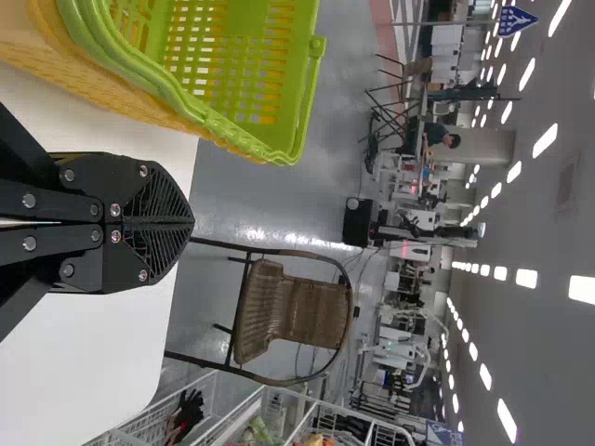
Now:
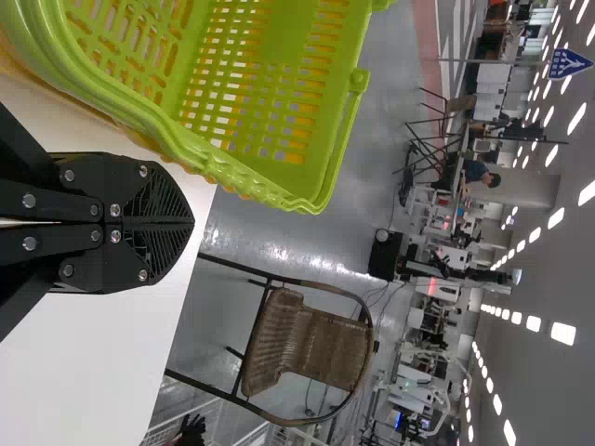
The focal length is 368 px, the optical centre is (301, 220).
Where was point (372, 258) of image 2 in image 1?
[345, 226]
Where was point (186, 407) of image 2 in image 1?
[181, 384]
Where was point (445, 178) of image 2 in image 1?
[408, 143]
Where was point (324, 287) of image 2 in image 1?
[303, 254]
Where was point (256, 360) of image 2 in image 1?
[245, 329]
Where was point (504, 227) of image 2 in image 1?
[468, 185]
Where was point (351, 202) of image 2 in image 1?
[320, 173]
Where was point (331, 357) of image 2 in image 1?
[315, 320]
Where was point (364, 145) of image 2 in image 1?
[327, 116]
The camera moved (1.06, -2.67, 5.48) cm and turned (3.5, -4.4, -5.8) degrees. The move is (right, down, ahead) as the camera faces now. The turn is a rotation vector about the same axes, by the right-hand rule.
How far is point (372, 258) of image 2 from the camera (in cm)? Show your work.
Same point in image 1: (345, 226)
Lens distortion: small
Corrected for the turn = (345, 226) rotated by (-3.5, 4.4, 5.8) degrees = (372, 255)
Parallax in y = 255 - 258 = -3 px, too small to triangulate
Depth by eye: about 438.2 cm
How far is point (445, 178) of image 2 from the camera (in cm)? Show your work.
Same point in image 1: (408, 143)
Lens distortion: small
Corrected for the turn = (408, 143) rotated by (-3.5, 4.4, 5.8) degrees = (444, 177)
Parallax in x = 444 - 445 = -1 px, too small to triangulate
Depth by eye: about 535.6 cm
